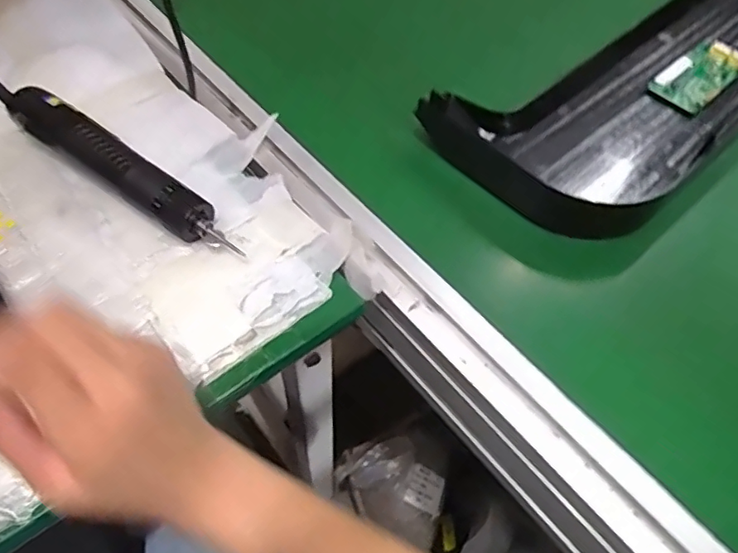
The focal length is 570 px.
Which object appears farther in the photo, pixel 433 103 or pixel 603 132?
pixel 603 132

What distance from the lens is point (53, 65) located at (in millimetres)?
498

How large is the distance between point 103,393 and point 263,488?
0.09 m

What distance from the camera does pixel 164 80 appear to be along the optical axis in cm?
50.2

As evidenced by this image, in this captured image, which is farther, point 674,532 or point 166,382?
point 674,532

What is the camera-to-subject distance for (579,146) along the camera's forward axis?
0.51 m

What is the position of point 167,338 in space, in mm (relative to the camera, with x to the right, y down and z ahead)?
(-135, 41, 369)

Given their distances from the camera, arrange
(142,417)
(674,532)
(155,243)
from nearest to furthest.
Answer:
(142,417)
(674,532)
(155,243)

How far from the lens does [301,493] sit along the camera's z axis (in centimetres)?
28.1

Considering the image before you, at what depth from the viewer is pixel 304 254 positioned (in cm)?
40.4

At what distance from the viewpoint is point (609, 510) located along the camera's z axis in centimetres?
34.9

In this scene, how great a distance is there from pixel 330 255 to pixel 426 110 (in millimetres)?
146

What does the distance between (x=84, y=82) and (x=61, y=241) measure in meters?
0.18

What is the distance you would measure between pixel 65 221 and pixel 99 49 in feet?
0.66

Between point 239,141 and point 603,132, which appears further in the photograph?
point 603,132

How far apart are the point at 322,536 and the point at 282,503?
28 mm

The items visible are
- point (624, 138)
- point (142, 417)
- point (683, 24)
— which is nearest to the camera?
point (142, 417)

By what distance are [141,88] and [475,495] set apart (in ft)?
2.43

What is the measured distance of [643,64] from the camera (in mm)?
537

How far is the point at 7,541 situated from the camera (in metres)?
0.30

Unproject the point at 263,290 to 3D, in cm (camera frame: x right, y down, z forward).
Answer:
(-7.4, 1.0, 38.8)

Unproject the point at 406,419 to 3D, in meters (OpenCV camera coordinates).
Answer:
(0.060, 0.241, 0.948)

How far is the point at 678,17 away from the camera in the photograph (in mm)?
572
